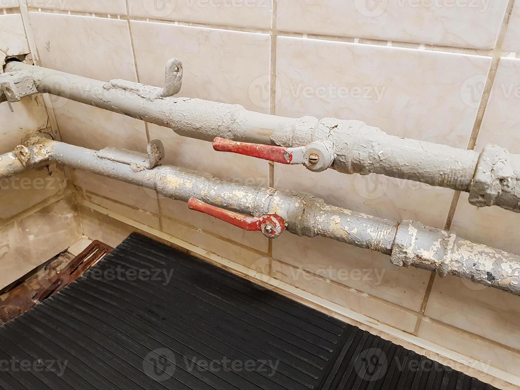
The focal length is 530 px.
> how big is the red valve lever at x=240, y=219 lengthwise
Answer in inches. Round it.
4 inches.
